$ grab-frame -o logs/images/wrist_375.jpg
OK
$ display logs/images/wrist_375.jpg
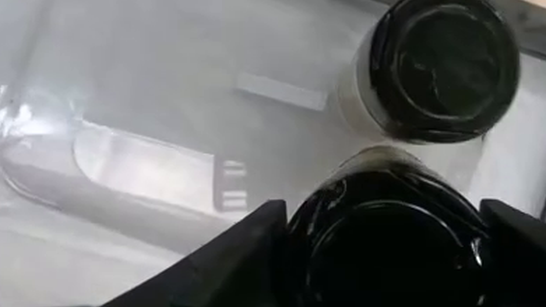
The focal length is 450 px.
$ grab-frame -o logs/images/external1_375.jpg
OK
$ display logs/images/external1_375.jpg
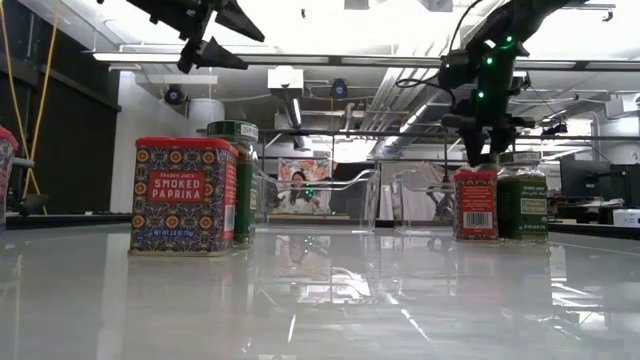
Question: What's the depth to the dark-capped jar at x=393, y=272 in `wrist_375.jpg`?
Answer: Maybe 8.5 cm.

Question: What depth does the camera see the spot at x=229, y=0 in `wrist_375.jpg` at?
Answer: Somewhere near 23.1 cm.

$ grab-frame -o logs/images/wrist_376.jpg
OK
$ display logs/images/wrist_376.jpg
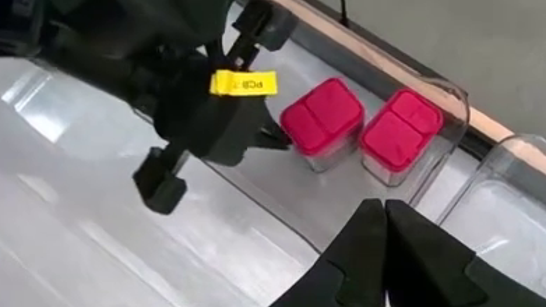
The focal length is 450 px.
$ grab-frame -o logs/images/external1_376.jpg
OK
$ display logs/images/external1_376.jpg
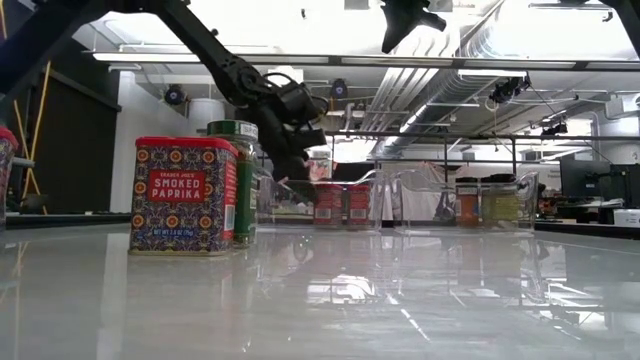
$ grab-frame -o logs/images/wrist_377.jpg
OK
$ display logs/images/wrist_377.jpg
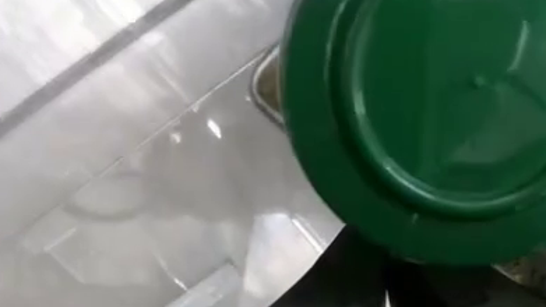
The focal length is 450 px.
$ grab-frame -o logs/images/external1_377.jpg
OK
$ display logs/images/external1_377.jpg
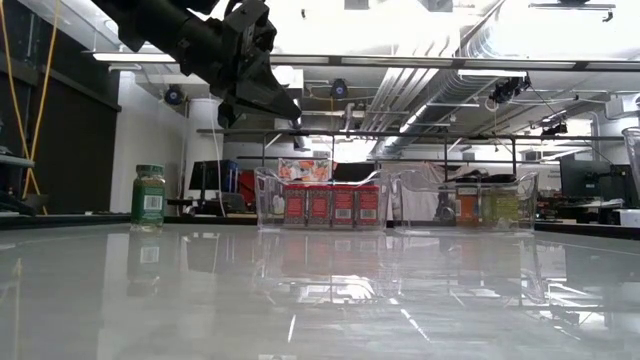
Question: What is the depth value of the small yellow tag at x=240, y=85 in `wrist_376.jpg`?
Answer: The depth is 28.7 cm.

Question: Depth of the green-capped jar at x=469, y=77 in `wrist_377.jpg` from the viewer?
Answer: Around 7.0 cm.

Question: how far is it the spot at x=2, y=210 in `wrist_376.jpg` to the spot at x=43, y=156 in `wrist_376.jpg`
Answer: About 6.6 cm, straight-line.

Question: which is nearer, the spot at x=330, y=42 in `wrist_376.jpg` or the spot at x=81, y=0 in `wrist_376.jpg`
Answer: I'd say the spot at x=81, y=0 in `wrist_376.jpg`.

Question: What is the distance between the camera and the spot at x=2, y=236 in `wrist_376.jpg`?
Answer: Around 50.6 cm.

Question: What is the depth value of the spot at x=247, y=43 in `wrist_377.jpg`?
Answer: Looks like 15.8 cm.

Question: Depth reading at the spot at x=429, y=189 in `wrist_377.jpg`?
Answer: Depth: 7.2 cm.

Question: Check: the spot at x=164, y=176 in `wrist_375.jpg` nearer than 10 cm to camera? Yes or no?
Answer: no

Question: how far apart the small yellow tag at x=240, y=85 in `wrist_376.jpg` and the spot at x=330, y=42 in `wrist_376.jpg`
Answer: About 21.7 cm.

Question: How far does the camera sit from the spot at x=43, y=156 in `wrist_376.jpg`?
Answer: 52.1 cm.

